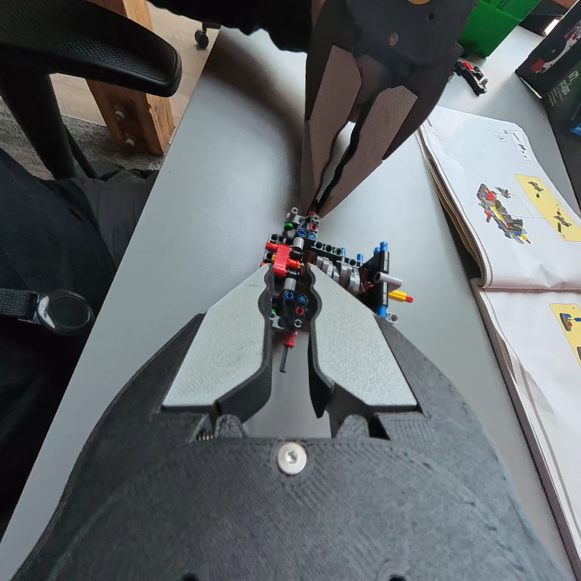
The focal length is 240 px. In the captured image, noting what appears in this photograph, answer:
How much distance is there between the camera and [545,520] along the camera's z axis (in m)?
0.163

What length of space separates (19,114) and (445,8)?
0.438 metres

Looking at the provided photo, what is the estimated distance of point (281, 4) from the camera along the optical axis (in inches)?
7.92

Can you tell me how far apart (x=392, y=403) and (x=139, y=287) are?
0.516 feet

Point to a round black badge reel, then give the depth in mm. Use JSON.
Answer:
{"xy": [64, 313], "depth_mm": 155}

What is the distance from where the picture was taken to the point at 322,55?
14.9cm

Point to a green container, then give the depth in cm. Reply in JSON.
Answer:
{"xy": [493, 28], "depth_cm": 38.6}

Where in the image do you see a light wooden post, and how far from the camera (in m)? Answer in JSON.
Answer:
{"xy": [135, 116], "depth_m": 0.838}

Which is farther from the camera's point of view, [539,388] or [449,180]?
[449,180]

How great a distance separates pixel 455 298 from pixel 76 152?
40.77 inches

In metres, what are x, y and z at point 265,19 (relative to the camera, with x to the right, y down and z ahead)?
(-0.022, -0.240, 0.216)

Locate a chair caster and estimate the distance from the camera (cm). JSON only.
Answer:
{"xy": [201, 39], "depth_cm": 125.5}

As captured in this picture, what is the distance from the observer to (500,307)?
21.7cm

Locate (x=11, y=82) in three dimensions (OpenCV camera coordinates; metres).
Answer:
(-0.293, -0.219, 0.256)

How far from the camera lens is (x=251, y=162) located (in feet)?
0.705

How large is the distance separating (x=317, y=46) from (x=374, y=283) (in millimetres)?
148

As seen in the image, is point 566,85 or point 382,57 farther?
point 566,85

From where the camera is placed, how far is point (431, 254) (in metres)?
0.227

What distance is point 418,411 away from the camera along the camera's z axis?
0.063 meters

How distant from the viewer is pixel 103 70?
22.6 centimetres

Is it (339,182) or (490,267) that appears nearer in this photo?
(339,182)
